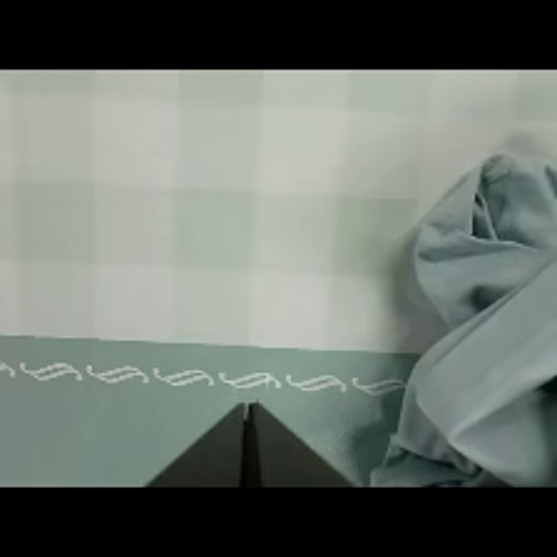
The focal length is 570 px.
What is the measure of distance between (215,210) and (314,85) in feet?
0.26

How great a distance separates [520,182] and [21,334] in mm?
274

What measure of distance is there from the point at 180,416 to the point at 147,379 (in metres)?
0.03

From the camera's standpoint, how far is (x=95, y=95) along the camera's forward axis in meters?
0.28

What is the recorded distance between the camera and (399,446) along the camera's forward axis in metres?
0.32

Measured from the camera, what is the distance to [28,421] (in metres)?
0.32

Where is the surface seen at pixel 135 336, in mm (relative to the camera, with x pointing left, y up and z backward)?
(59, -15, -314)

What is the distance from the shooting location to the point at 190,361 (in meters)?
0.32

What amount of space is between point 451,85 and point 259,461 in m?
0.22

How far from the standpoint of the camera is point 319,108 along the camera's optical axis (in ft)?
0.94

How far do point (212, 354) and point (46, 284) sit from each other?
98 millimetres

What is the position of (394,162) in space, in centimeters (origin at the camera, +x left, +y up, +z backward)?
(-7.8, 7.5, -29.3)

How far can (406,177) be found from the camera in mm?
295

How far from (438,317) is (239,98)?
157 mm

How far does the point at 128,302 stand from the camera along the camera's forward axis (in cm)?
31.0

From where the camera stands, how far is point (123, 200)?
11.69 inches

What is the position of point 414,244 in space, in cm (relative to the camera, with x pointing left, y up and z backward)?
(-9.2, 3.4, -30.4)

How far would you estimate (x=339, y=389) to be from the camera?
0.32 metres
